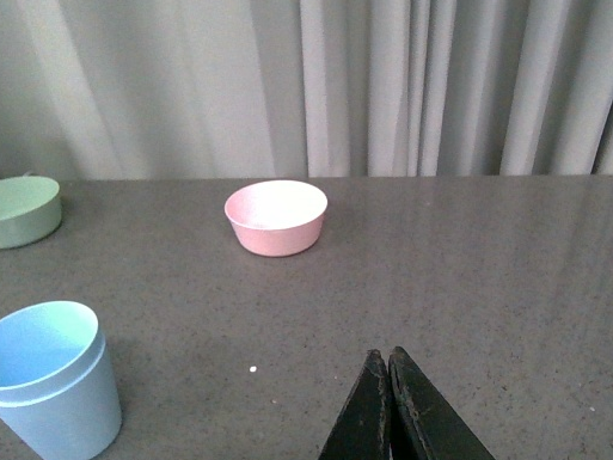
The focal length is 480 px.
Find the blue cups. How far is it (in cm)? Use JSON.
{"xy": [47, 380], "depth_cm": 28.0}
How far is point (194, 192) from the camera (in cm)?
68.0
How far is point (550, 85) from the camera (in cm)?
65.5
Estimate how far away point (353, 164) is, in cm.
73.4
